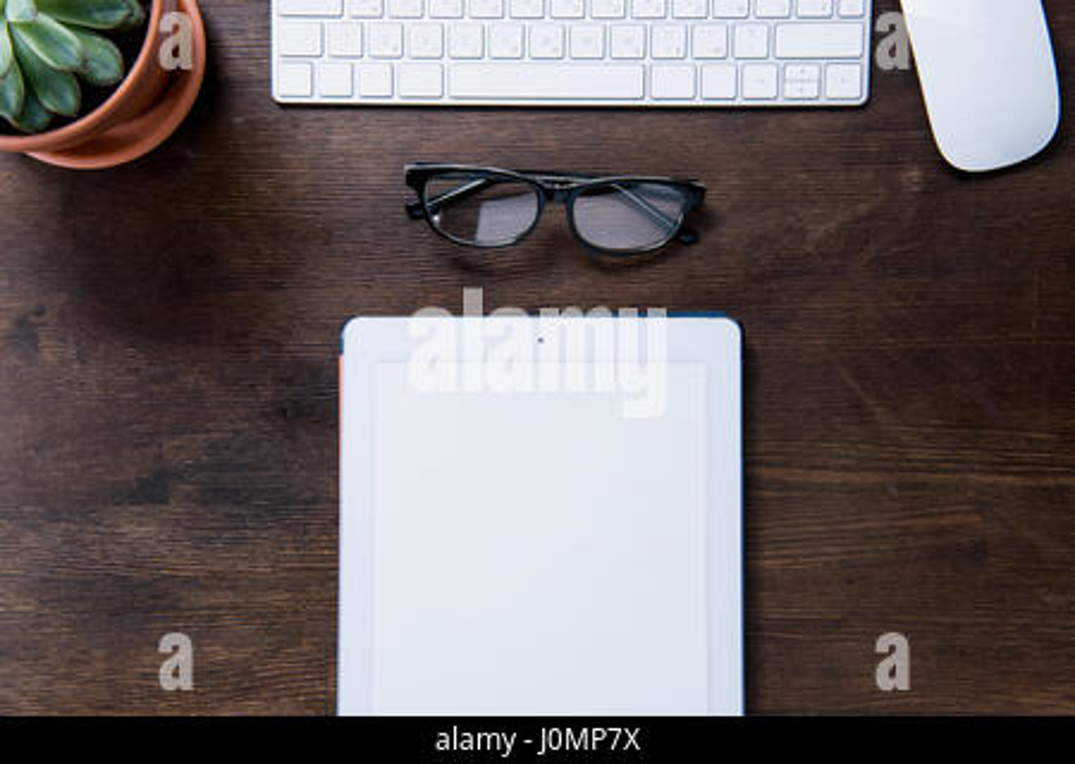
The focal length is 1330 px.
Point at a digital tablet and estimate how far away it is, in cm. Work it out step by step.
Position in the image: (538, 514)
Opposite edges: (342, 633), (739, 399)
Size in the image = sqrt((739 - 342)**2 + (633 - 399)**2) = 461 px
Physical size ~ 21.6 cm
Distance from the camera = focal length * physical size / size in the image = 1330 * 21.6 / 461 = 62.3 cm
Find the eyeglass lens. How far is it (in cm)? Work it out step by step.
Position in the image: (481, 208)
Opposite edges: (426, 201), (536, 216)
Size in the image = sqrt((536 - 426)**2 + (216 - 201)**2) = 111 px
Physical size ~ 5.2 cm
Distance from the camera = focal length * physical size / size in the image = 1330 * 5.2 / 111 = 62.3 cm
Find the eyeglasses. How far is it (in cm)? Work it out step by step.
Position in the image: (529, 196)
Opposite edges: (412, 201), (696, 206)
Size in the image = sqrt((696 - 412)**2 + (206 - 201)**2) = 284 px
Physical size ~ 13.4 cm
Distance from the camera = focal length * physical size / size in the image = 1330 * 13.4 / 284 = 62.8 cm
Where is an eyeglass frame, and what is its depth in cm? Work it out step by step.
Position in the image: (550, 194)
Opposite edges: (407, 185), (698, 206)
Size in the image = sqrt((698 - 407)**2 + (206 - 185)**2) = 292 px
Physical size ~ 13.6 cm
Distance from the camera = focal length * physical size / size in the image = 1330 * 13.6 / 292 = 61.9 cm
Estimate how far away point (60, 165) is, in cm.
62.1
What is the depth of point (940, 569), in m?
0.633
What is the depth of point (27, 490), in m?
0.632
